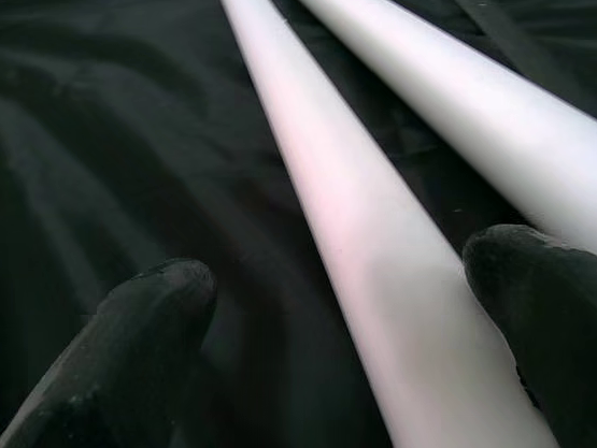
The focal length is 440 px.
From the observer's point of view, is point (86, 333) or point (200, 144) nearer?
point (86, 333)

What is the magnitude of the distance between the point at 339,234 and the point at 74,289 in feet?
0.35

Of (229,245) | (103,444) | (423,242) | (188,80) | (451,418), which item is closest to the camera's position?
(103,444)

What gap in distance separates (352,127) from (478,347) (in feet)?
0.32

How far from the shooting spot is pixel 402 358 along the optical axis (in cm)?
9.8

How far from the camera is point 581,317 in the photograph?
2.53 inches

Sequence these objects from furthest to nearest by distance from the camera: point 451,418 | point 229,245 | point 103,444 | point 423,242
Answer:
point 229,245 > point 423,242 > point 451,418 > point 103,444

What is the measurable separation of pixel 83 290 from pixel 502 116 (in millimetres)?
166

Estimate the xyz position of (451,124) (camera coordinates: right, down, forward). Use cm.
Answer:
(5.9, -3.9, 16.7)

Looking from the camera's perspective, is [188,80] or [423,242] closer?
[423,242]

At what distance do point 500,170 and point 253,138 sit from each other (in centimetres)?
11.4

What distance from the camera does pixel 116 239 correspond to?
18.6 cm

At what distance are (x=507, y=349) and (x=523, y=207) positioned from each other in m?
0.07

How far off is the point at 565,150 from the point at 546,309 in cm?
8.3

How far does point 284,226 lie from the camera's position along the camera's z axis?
17.3cm

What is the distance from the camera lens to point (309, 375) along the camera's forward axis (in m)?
0.13

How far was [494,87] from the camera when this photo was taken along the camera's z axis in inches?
6.31

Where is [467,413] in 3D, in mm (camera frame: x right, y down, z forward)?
(32, 36, 83)

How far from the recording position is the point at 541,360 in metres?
0.07

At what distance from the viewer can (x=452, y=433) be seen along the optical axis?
8.2cm

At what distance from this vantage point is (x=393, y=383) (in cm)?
9.7

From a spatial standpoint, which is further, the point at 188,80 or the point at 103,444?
the point at 188,80

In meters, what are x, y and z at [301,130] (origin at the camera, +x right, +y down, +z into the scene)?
(0.001, -0.035, 0.164)
